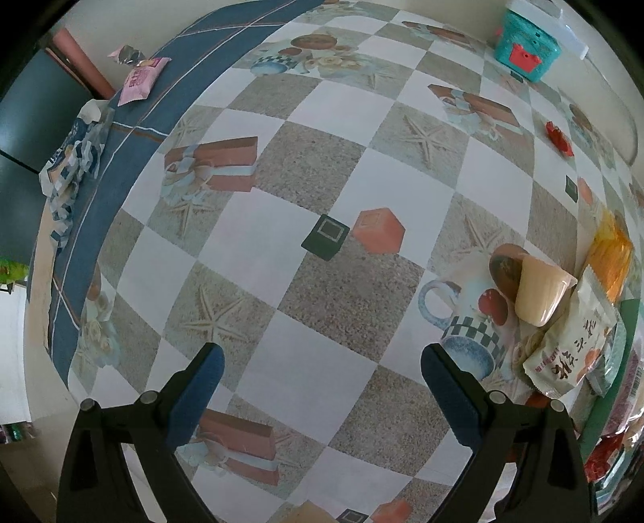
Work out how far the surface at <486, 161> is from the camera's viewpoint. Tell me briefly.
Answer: I'd estimate 14.3 cm.
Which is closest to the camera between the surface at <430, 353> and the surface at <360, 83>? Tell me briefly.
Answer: The surface at <430, 353>, it seems.
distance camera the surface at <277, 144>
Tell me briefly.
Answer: It's about 15.9 cm away.
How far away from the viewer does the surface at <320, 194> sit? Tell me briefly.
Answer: Close to 15.0 cm.
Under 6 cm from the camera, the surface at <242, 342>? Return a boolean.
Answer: false
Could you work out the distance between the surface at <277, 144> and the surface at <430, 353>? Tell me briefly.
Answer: 16.4 cm or so.
